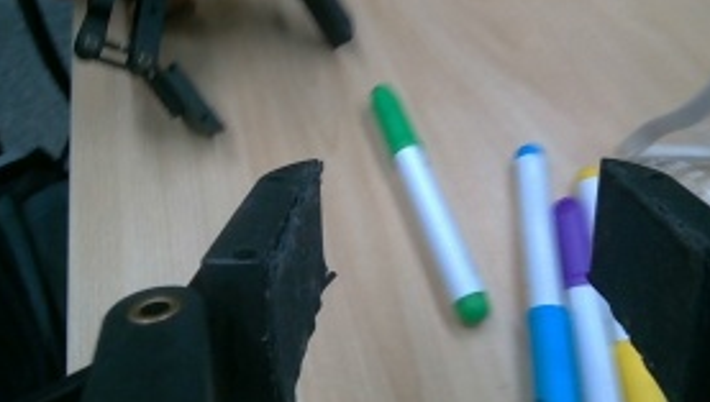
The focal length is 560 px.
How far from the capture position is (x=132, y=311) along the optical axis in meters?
0.07

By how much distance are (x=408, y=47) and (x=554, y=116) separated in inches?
3.81

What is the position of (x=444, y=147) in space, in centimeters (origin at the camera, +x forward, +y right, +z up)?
(28.9, 4.7, 2.8)

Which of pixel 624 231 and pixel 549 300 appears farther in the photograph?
pixel 549 300

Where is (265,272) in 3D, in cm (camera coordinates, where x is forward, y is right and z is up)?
(7.0, -1.1, -0.9)

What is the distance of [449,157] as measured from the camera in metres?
0.28

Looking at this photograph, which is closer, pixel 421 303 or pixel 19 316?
pixel 421 303

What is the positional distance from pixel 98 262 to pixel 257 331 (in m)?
0.21

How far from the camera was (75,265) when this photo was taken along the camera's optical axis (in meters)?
0.25

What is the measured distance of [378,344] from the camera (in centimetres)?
23.3

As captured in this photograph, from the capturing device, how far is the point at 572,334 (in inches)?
8.78

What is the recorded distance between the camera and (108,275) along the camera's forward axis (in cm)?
25.2

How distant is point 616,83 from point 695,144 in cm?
6.0

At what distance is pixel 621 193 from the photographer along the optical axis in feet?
0.28

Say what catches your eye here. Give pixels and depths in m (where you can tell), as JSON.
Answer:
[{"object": "purple marker", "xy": [577, 277]}, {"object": "green-capped marker", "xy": [426, 201], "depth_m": 0.254}, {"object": "blue marker", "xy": [539, 288], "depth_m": 0.231}]

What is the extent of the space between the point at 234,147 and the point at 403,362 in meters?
0.14

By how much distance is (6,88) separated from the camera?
1171 millimetres
